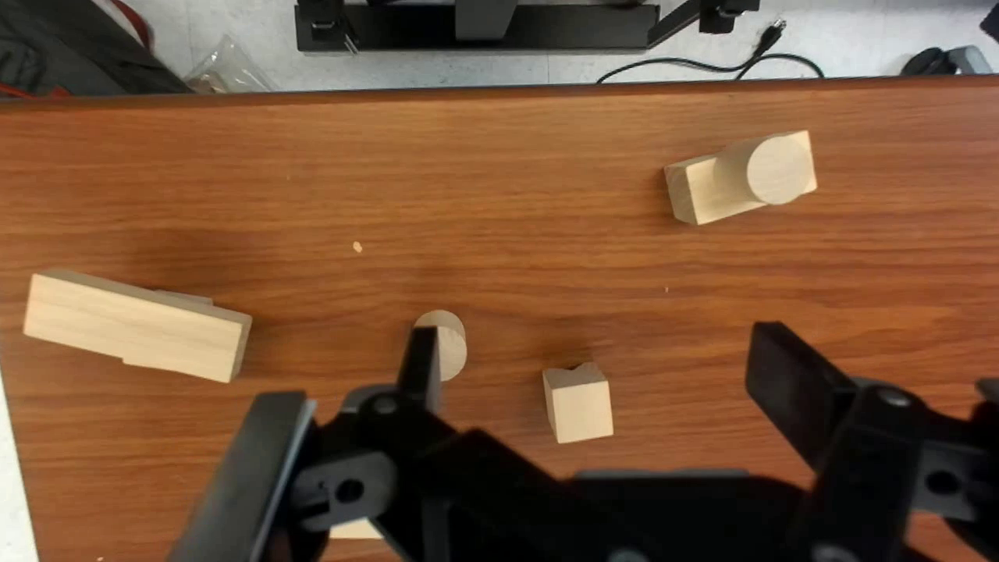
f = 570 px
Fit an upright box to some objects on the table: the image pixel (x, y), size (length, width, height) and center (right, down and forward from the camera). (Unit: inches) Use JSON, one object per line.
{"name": "wooden cube block", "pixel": [578, 403], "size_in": [1.3, 1.3, 1.3], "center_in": [1.6, 2.6, 12.5]}

